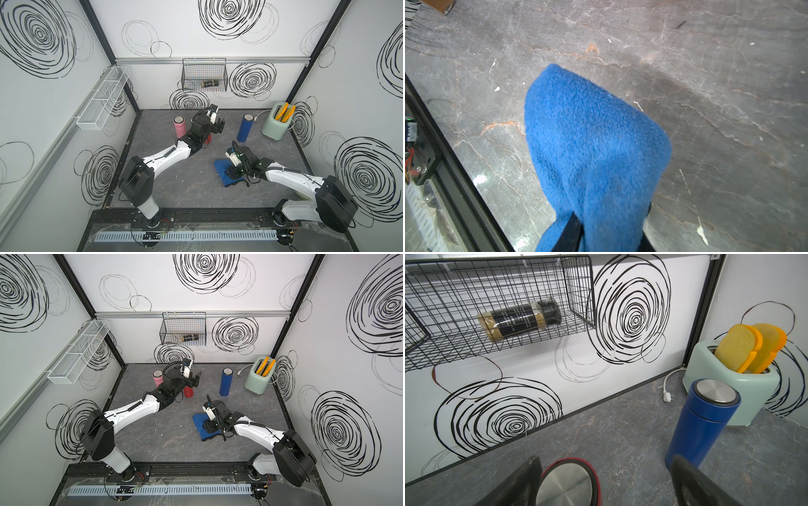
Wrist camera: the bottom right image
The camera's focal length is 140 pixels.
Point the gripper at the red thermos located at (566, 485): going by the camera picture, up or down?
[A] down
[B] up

A

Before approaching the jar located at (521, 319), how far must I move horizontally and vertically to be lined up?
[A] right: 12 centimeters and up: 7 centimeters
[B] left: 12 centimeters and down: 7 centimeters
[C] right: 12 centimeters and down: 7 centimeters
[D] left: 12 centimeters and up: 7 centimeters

D

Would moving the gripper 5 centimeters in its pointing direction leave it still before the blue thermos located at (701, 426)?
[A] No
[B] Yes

B

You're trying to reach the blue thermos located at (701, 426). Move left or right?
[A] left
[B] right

B

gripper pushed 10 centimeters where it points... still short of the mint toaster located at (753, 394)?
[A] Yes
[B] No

A

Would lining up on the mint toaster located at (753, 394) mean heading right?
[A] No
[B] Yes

B

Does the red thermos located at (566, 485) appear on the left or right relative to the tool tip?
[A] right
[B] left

B

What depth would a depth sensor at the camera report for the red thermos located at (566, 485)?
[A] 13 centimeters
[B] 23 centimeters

A

